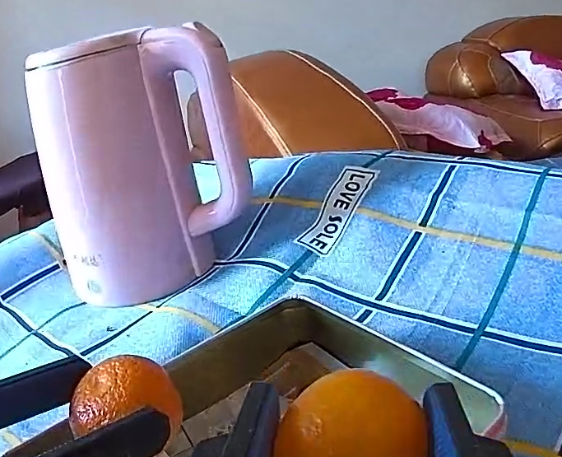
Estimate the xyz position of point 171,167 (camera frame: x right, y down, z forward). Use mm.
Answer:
(-87, -48, 392)

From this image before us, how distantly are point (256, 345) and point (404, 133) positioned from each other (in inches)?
46.95

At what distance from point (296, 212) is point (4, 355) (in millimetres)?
282

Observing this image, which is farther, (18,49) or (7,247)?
(18,49)

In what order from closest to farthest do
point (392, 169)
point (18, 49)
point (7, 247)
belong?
point (392, 169) < point (7, 247) < point (18, 49)

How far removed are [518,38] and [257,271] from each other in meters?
2.421

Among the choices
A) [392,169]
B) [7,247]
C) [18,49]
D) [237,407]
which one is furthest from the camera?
[18,49]

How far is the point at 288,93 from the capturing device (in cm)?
119.6

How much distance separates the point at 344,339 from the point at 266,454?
0.607 ft

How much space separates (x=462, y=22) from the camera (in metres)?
2.394

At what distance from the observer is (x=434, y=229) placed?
1.239 ft

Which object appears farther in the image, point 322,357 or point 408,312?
point 408,312

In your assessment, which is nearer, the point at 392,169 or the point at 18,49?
the point at 392,169

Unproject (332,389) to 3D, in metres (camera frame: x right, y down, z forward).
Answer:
(0.011, 0.036, 0.109)

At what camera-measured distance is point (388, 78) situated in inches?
95.03

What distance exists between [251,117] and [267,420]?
1.150 m

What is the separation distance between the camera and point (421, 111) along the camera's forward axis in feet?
4.686

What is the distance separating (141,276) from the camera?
1.317 ft

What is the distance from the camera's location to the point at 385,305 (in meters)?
0.343

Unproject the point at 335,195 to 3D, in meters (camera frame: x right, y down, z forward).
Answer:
(0.047, -0.029, 0.439)

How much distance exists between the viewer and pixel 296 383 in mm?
285

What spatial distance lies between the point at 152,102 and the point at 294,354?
8.40 inches

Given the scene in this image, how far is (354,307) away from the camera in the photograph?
1.141 ft
